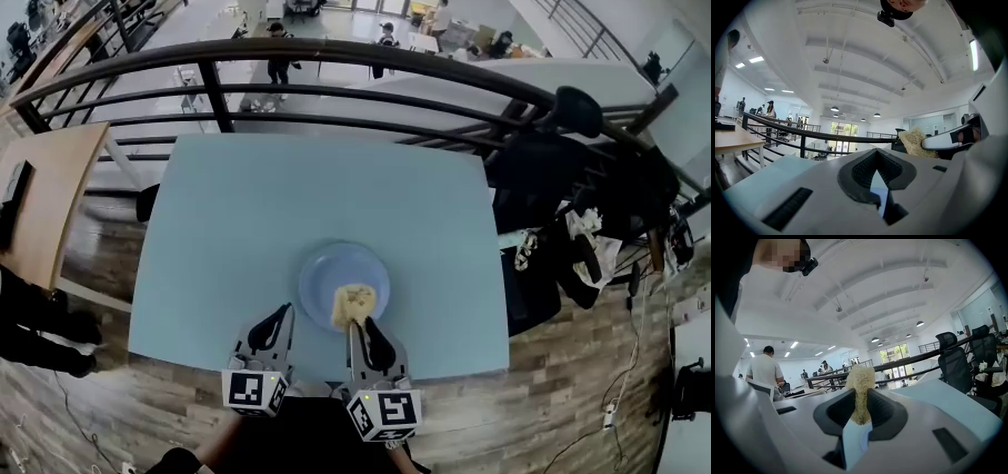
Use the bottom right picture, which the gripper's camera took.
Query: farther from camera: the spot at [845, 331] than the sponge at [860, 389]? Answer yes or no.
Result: Yes
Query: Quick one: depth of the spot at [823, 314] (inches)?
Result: Roughly 110.2 inches
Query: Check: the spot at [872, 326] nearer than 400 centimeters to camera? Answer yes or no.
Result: No
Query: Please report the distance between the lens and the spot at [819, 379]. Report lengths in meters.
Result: Roughly 1.423 meters
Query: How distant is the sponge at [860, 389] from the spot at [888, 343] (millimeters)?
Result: Roughly 7286 millimeters
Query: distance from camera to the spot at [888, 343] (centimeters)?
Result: Roughly 676.4 centimeters
